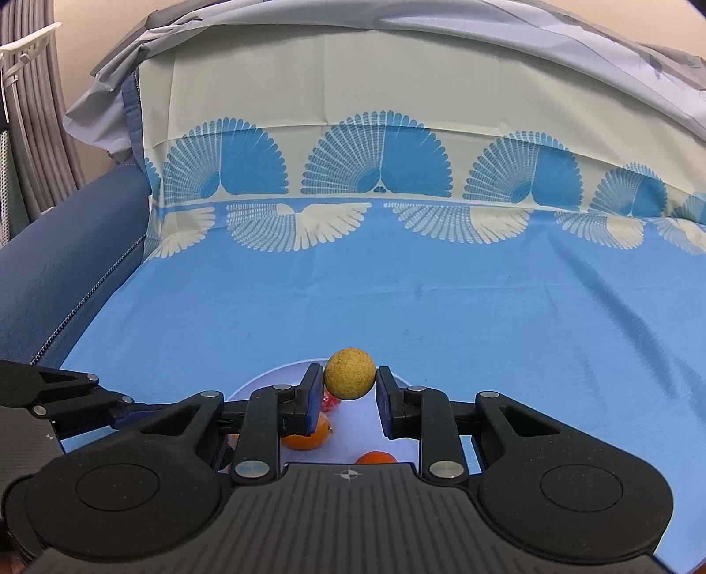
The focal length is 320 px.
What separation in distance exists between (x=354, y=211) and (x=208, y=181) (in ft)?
0.974

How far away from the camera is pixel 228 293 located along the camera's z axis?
1.462 ft

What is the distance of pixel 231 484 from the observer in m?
0.054

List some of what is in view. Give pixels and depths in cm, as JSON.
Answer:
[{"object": "yellow round fruit", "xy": [350, 373], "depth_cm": 14.0}]

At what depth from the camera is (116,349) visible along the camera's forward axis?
361 millimetres

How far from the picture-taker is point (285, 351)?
0.355 meters

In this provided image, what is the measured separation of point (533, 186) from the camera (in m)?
0.561

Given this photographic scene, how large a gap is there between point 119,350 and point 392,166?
1.758 feet

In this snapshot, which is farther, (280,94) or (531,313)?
(280,94)

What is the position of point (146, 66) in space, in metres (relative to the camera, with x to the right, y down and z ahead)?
(-0.429, -0.487, 0.479)

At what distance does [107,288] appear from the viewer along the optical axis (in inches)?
17.87

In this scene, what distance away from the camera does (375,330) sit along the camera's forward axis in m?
0.367

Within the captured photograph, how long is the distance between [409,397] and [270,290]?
0.361 meters

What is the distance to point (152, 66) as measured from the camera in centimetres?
48.1

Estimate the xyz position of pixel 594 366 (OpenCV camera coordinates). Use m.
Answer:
(0.269, 0.078, 0.283)

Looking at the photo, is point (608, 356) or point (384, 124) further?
point (384, 124)

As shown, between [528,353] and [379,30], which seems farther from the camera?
[379,30]

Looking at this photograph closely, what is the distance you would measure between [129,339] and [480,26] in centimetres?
76.5
